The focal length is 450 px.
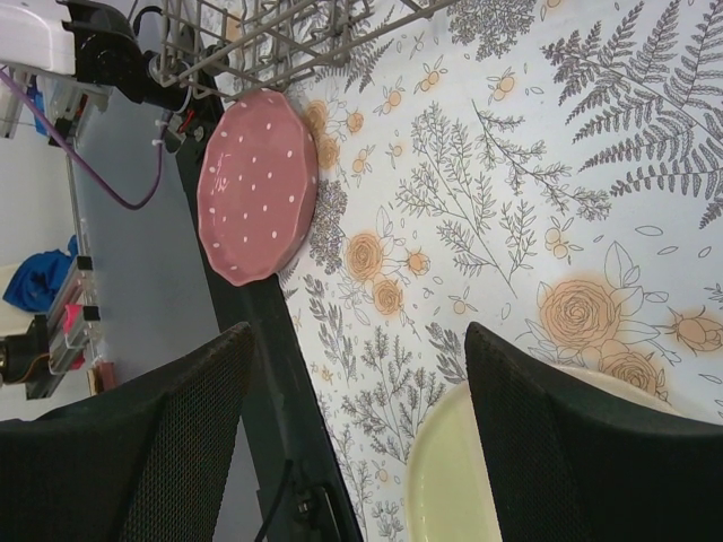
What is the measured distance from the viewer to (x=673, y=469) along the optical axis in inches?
1.96

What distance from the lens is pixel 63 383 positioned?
1.014 metres

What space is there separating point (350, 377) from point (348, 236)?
0.119m

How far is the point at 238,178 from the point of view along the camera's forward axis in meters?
0.481

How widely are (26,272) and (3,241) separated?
0.300 metres

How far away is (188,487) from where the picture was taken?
0.311ft

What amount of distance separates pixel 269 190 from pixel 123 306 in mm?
440

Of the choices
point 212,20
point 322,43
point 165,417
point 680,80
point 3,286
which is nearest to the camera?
point 165,417

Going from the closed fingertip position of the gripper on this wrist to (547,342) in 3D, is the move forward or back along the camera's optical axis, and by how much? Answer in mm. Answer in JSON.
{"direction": "forward", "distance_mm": 114}

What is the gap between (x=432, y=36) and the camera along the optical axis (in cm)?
32.8

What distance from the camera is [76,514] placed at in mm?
62

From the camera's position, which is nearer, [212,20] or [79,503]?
[79,503]

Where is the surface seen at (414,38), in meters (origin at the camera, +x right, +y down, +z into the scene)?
(0.040, -0.182, 0.339)

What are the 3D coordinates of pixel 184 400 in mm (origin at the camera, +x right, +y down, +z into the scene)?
(-37, 26, 93)

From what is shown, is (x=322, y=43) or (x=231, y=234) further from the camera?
(x=231, y=234)

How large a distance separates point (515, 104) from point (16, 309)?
2.436 m

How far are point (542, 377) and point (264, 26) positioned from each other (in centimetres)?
31.8

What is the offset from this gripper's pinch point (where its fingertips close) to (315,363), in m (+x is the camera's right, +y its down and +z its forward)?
(-0.040, 0.060, 0.252)

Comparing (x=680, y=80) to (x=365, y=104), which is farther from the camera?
(x=365, y=104)

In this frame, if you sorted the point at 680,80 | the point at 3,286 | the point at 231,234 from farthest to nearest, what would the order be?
the point at 3,286
the point at 231,234
the point at 680,80

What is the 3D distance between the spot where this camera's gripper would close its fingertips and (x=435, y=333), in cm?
17.7

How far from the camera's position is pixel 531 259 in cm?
27.1

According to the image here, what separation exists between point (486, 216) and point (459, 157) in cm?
4.8

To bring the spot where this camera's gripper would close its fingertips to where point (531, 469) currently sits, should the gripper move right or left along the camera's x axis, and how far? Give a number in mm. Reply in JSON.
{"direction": "right", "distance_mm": 36}

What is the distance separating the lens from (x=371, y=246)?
362 millimetres

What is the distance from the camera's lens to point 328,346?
0.391 m

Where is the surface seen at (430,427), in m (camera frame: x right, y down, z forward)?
(0.047, 0.103, 0.303)
